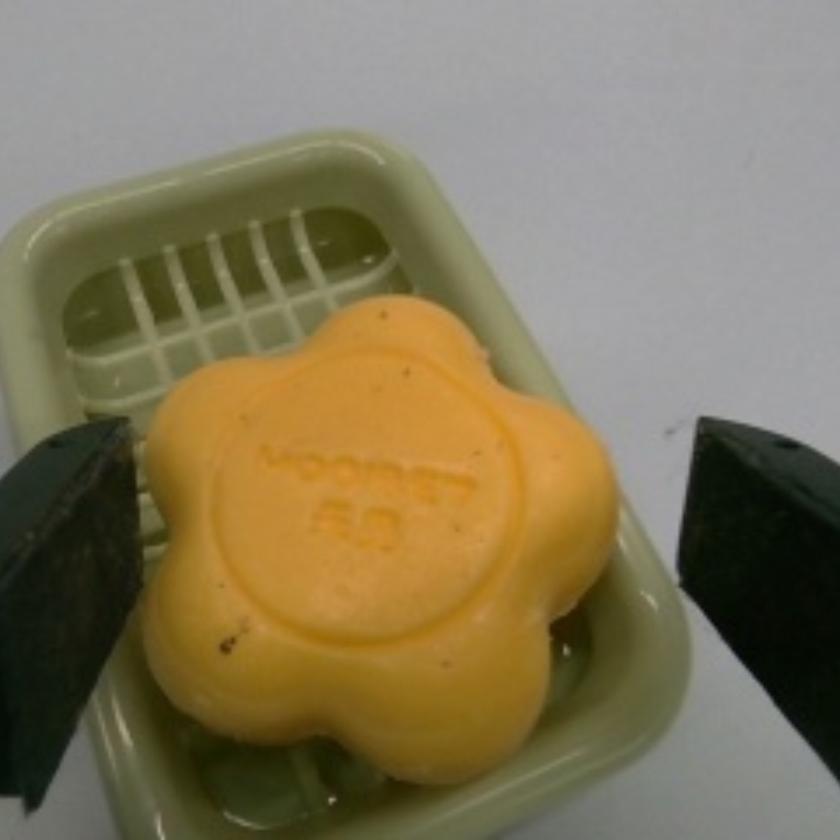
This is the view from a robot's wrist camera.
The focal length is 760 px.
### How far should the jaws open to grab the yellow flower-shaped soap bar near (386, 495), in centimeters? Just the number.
5.2

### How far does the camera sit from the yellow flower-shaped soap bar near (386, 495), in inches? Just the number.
3.2

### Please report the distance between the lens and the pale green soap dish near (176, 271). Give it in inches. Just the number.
5.9

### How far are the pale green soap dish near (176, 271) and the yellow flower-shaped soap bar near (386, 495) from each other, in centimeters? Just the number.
8.6

